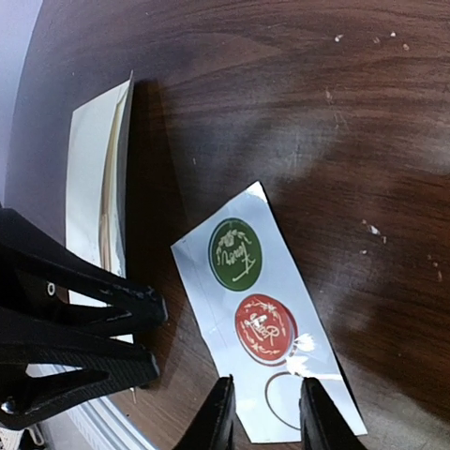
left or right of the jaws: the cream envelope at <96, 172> left
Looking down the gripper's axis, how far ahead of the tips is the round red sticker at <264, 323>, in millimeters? 41 millimeters
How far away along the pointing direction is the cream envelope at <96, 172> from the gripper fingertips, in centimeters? 15.1 centimeters
